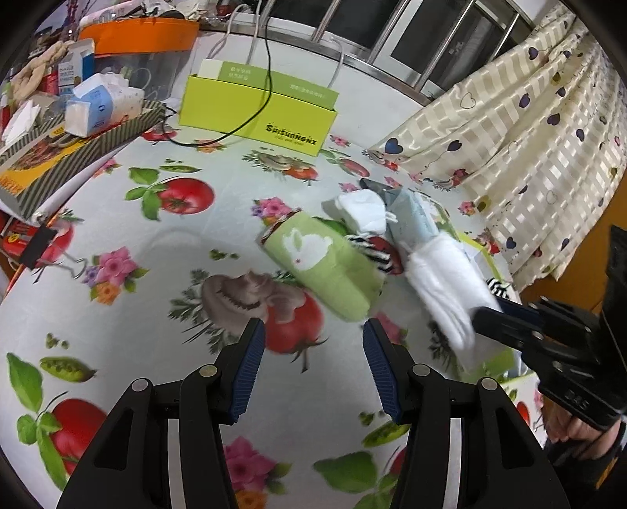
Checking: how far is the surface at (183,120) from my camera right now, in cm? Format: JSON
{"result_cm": 32.9}
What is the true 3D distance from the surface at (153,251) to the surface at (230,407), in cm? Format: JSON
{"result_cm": 16.5}
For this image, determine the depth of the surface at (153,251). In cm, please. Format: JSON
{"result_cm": 17.3}
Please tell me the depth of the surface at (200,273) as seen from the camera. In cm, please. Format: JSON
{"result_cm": 18.1}
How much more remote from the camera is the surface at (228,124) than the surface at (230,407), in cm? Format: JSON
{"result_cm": 28.9}
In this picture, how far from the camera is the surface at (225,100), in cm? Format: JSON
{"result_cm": 31.7}
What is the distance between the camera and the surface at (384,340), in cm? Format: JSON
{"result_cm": 9.7}
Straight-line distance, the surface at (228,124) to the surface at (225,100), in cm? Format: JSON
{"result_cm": 4.6}
